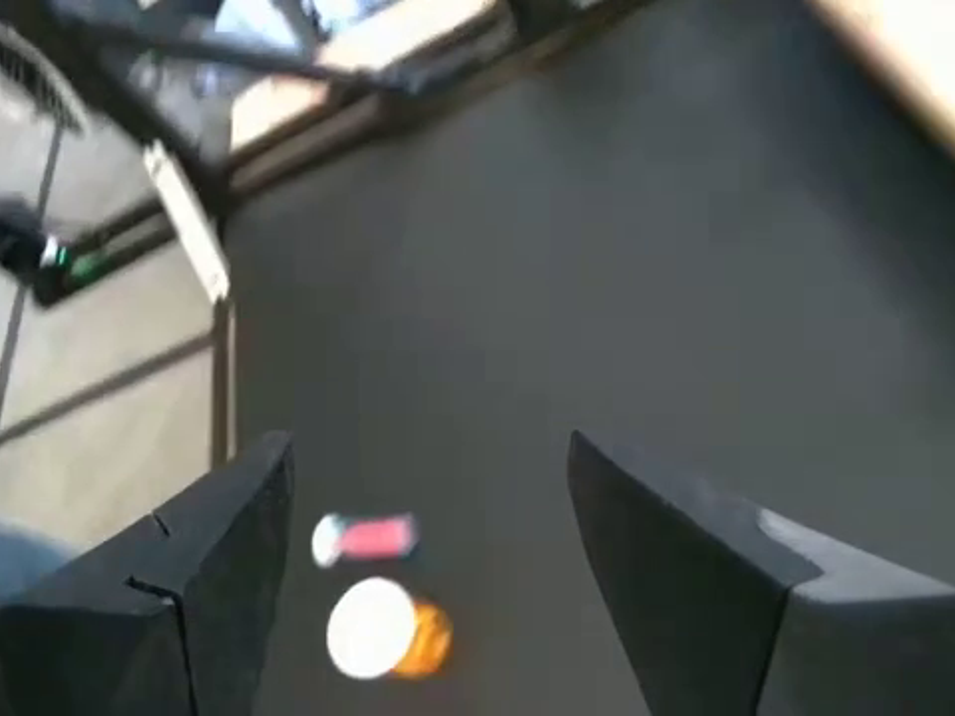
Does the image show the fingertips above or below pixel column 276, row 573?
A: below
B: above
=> B: above
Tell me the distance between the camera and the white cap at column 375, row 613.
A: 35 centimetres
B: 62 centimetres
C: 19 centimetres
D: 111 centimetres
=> A: 35 centimetres
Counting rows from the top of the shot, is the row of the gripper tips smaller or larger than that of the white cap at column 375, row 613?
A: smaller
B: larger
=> A: smaller
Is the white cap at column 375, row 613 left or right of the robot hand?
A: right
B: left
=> B: left
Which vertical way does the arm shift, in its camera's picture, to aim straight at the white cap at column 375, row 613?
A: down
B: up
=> A: down
